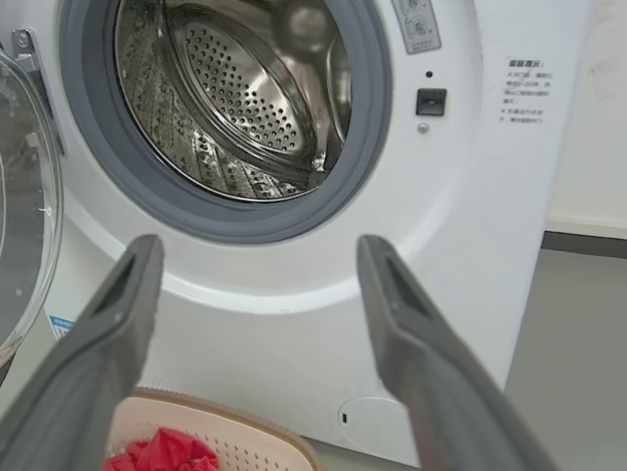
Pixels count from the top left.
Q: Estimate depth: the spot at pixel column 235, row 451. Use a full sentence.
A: The camera sees the spot at pixel column 235, row 451 at a depth of 0.577 metres.
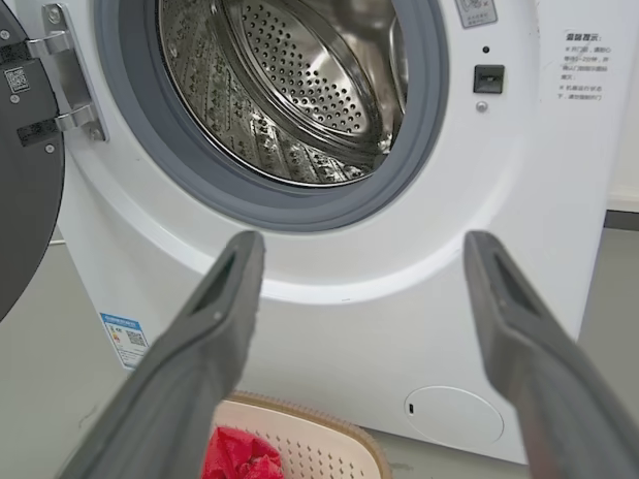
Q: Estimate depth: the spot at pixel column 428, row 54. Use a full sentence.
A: The camera sees the spot at pixel column 428, row 54 at a depth of 0.388 metres.
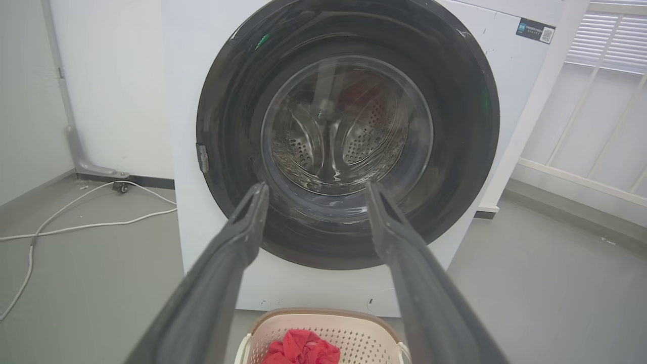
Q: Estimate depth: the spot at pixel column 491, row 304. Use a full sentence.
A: The camera sees the spot at pixel column 491, row 304 at a depth of 0.785 metres.
